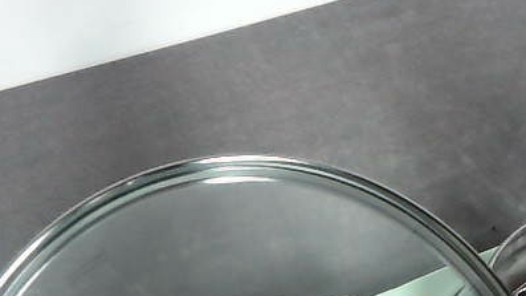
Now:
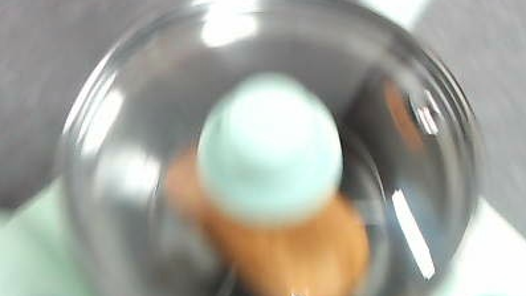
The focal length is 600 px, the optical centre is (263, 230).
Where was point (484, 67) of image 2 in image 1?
out of view
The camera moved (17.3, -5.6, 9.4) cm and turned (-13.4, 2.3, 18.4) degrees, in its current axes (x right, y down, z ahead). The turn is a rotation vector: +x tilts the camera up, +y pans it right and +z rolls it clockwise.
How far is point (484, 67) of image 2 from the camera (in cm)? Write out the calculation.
Match in image 1: out of view, so can't triangulate
Depth by eye ≈ 39.1 cm
